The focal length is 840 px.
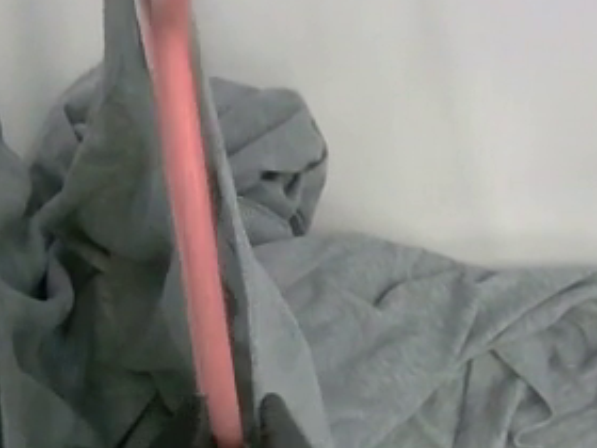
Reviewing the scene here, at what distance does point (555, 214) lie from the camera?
542 mm

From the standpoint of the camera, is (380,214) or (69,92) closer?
(69,92)

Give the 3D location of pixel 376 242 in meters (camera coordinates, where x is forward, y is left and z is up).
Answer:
(0.530, -0.048, -0.012)

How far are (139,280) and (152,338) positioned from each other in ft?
0.103

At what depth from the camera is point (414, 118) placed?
0.559 meters

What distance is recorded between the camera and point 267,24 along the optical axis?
0.576 m

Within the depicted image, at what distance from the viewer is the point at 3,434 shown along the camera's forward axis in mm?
229

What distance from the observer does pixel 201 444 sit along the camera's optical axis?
0.113m

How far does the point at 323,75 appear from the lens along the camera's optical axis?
0.566 meters

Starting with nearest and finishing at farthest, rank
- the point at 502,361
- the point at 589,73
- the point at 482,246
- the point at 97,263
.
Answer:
1. the point at 97,263
2. the point at 502,361
3. the point at 482,246
4. the point at 589,73

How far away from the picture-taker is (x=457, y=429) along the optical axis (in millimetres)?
483

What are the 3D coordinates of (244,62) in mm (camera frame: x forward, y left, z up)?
(567, 37, 106)

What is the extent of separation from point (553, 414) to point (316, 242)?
170 millimetres

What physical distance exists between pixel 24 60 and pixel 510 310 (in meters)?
0.354

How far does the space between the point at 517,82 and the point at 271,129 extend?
179 millimetres

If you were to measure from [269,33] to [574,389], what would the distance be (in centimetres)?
29.9

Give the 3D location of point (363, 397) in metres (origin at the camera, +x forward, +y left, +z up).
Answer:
(0.462, -0.036, -0.097)

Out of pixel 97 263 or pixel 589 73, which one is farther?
pixel 589 73

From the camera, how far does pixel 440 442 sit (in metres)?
0.482

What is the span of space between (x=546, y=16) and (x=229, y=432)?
1.720ft

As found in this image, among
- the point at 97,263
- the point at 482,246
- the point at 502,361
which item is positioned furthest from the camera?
the point at 482,246

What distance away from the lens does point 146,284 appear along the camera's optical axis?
16.34 inches

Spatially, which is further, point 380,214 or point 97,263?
point 380,214
